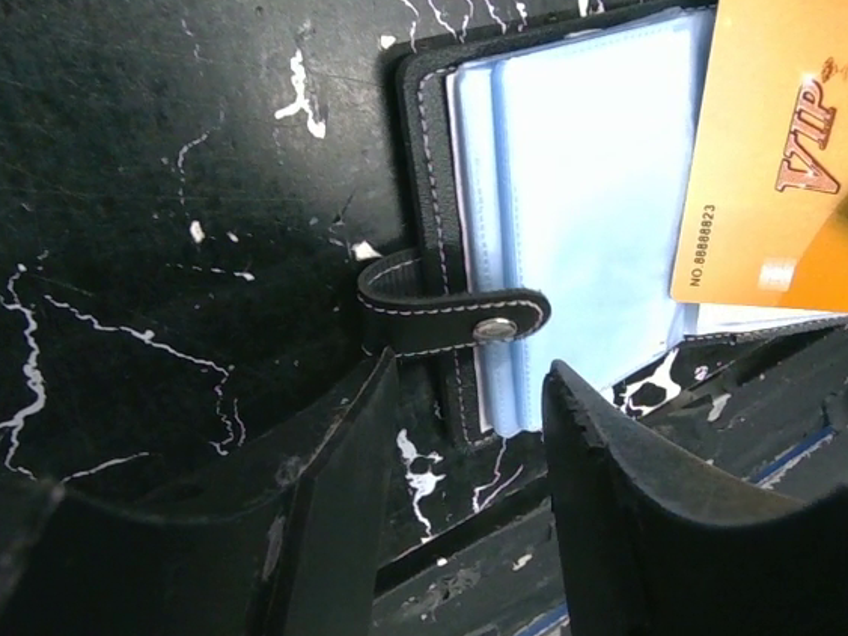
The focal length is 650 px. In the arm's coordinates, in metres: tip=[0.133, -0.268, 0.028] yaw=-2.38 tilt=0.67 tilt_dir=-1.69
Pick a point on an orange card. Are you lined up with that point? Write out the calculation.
Orange card: pixel (839, 47)
Where the gripper would land if it went straight down: (448, 356)
Offset right in the image ≈ 0.090 m
Offset up in the image ≈ 0.066 m
Image right, in the arm's axes = (cos(yaw), sin(yaw)) = (cos(-2.38), sin(-2.38)) = (-0.724, -0.690)
Image up, in the arm's axes = (-sin(yaw), cos(yaw)) = (0.690, -0.724)
Move = offset right × image right + offset up × image up = 0.090 × (-0.724, -0.690) + 0.066 × (0.690, -0.724) = (-0.020, -0.110) m
Target = tip + move = (0.133, -0.268) + (-0.020, -0.110) = (0.113, -0.378) m
Distance to move = √((-0.020)² + (-0.110)²) = 0.112 m
Lined up (within 0.02 m)? 0.112 ≥ 0.02, so no
